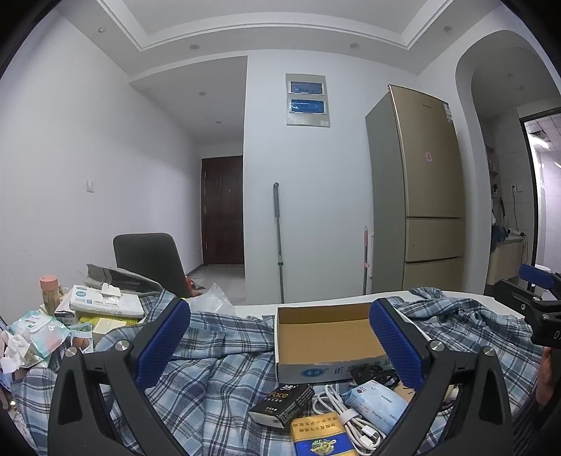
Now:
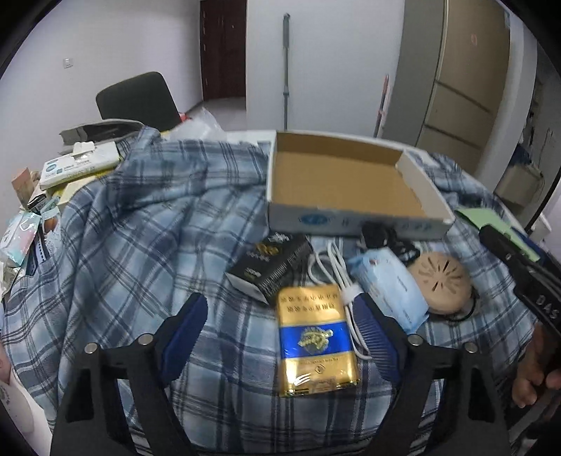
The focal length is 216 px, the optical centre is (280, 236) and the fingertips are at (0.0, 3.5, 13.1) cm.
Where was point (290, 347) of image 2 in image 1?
[304, 452]
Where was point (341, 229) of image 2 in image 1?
[335, 377]
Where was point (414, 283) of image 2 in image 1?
[397, 396]
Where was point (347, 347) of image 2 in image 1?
[349, 448]
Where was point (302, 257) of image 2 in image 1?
[307, 399]
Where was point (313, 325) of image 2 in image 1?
[320, 438]
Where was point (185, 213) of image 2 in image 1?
[210, 370]
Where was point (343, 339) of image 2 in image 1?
[345, 443]
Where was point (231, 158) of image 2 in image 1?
[243, 330]
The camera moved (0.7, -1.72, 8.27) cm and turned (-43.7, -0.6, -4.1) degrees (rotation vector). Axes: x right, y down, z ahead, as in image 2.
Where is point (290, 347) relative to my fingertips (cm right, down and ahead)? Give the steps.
Same point in image 1: (304, 452)
Lens distortion: too large to triangulate
Depth ≈ 13.7 cm
Right of the camera ≈ 0.7 cm
Down from the camera ≈ 7.7 cm
Offset = (right, down, depth) - fingertips = (0.7, 7.7, 13.7) - (0.0, 3.5, 13.1) = (0.7, 4.2, 0.6) cm
Would closing now pinch that exact spot? no
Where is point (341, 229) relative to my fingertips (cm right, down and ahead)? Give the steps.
Same point in image 1: (335, 377)
Lens distortion: too large to triangulate
Depth ≈ 22.6 cm
Right of the camera ≈ 6.6 cm
Down from the camera ≈ -0.7 cm
Offset = (right, down, depth) - fingertips = (6.6, -0.7, 22.6) - (0.0, 3.5, 13.1) = (6.6, -4.2, 9.5) cm
Would closing now pinch that exact spot? no
